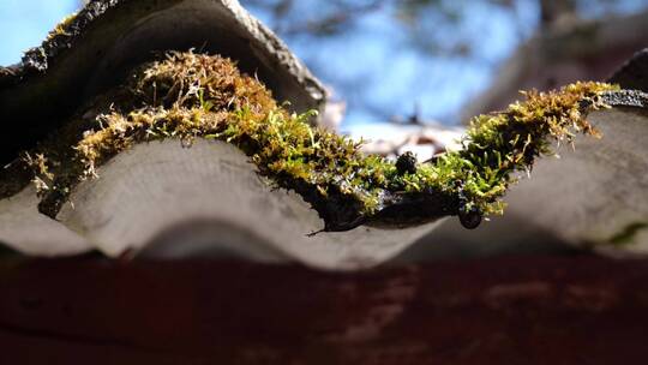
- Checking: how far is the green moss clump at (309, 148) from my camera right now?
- 14.8 inches
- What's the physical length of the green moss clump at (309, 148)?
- 8.1 inches
